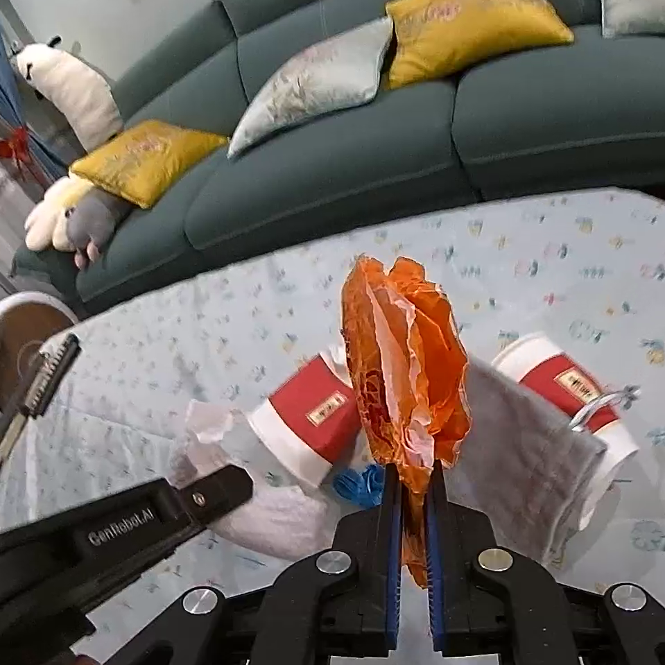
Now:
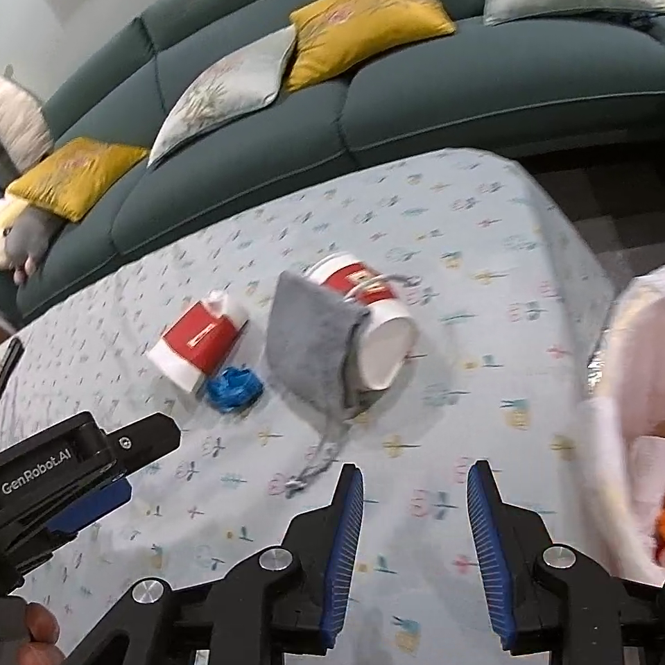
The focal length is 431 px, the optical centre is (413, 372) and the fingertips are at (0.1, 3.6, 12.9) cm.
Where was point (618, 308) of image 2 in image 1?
out of view
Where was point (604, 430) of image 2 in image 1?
out of view
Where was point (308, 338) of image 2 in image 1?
[501, 458]
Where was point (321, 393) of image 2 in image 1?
[517, 533]
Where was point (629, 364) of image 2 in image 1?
out of view
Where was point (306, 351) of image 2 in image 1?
[497, 473]
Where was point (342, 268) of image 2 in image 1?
[544, 361]
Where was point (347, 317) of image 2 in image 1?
[578, 454]
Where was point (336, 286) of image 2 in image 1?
[545, 392]
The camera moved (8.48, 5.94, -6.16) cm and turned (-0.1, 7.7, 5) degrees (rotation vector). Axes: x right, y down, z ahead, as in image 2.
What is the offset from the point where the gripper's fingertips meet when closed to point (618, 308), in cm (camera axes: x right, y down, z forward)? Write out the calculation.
In image 1: out of view, so can't triangulate
Estimated depth ≈ 21.8 cm
Right of the camera ≈ 11.4 cm
Down from the camera ≈ -3.5 cm
From the fingertips = (right, down, depth) − fingertips = (11.4, -3.5, 21.8) − (0.1, 3.6, 12.9) = (11.3, -7.1, 8.9) cm
Would closing now pinch that exact spot? no
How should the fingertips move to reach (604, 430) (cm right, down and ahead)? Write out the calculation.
In image 1: out of view, so can't triangulate
Estimated depth ≈ 18.4 cm
Right of the camera ≈ 8.8 cm
Down from the camera ≈ 2.7 cm
From the fingertips = (right, down, depth) − fingertips = (8.8, 2.7, 18.4) − (0.1, 3.6, 12.9) = (8.7, -0.9, 5.5) cm
Would closing now pinch that exact spot? no
